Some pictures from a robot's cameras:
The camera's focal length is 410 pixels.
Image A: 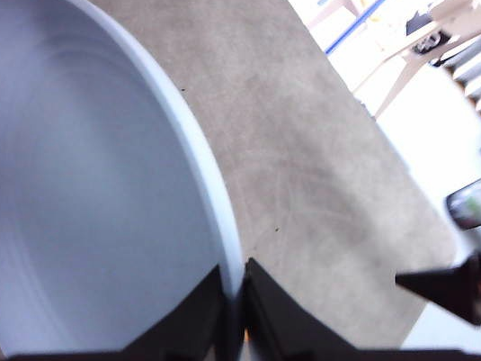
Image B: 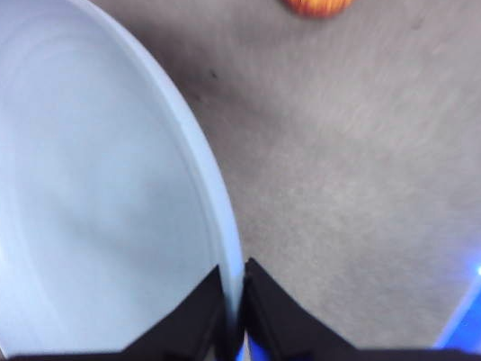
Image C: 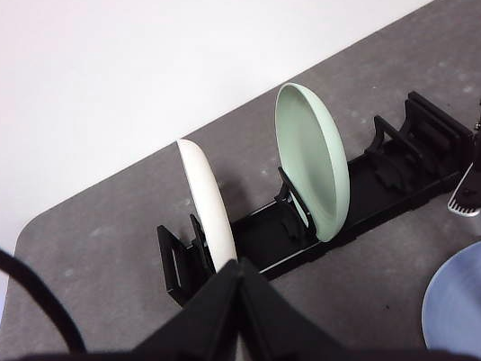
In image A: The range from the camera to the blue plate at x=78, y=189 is 190 millimeters.
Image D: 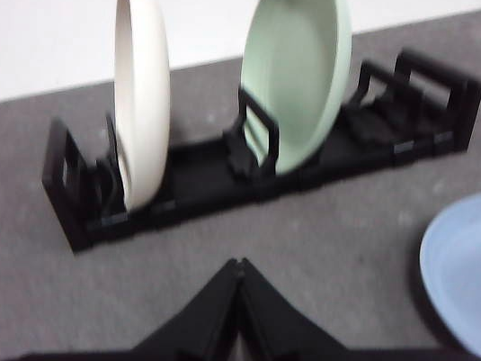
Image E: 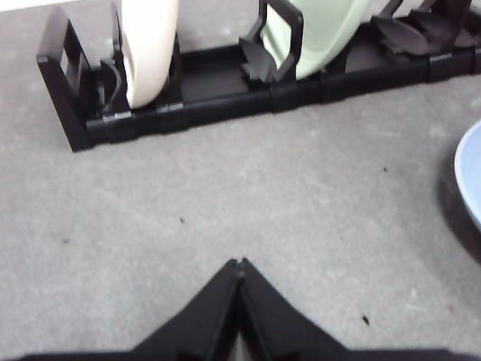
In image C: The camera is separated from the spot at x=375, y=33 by 841 millimeters.
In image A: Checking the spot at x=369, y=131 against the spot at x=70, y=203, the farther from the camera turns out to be the spot at x=369, y=131.
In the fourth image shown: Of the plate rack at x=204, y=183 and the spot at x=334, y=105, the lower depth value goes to the spot at x=334, y=105.
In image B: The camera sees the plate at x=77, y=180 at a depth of 197 millimeters.
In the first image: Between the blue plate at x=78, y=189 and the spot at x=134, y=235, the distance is 39 millimeters.
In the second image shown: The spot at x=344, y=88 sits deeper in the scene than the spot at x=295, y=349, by 255 millimeters.
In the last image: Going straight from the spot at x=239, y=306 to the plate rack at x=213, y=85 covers 315 millimeters.
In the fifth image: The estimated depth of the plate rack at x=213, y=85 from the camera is 398 millimeters.
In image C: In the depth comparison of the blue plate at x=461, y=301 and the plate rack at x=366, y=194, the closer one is the blue plate.
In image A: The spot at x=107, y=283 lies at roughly 191 millimeters from the camera.
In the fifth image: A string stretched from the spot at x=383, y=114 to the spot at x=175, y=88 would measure 174 millimeters.
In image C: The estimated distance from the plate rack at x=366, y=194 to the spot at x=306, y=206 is 117 millimeters.
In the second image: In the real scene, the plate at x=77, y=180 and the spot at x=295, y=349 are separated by 152 millimeters, point to point.
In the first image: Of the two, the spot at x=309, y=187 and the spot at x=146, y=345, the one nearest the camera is the spot at x=146, y=345.
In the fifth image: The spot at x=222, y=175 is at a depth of 298 millimeters.
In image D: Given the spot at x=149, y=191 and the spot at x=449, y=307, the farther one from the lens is the spot at x=149, y=191.
